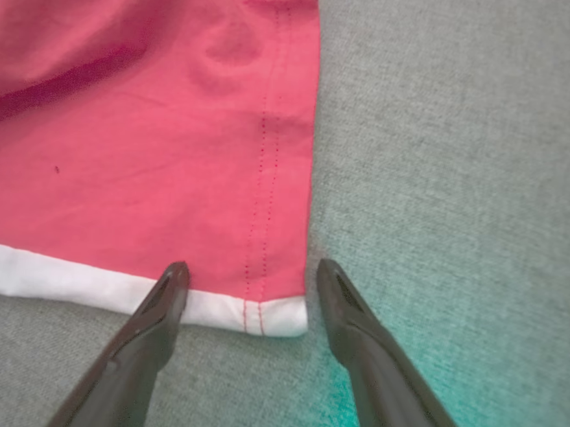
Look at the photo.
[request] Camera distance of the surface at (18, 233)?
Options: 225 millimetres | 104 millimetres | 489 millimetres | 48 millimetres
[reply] 104 millimetres
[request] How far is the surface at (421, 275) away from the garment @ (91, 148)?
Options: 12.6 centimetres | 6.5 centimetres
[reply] 12.6 centimetres
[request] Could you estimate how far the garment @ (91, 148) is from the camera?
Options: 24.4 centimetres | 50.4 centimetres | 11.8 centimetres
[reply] 11.8 centimetres
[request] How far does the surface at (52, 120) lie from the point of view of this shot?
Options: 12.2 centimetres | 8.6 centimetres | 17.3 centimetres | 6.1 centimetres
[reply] 12.2 centimetres
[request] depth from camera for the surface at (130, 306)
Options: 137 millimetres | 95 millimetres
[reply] 95 millimetres
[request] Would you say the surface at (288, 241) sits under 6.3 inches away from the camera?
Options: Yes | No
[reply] Yes
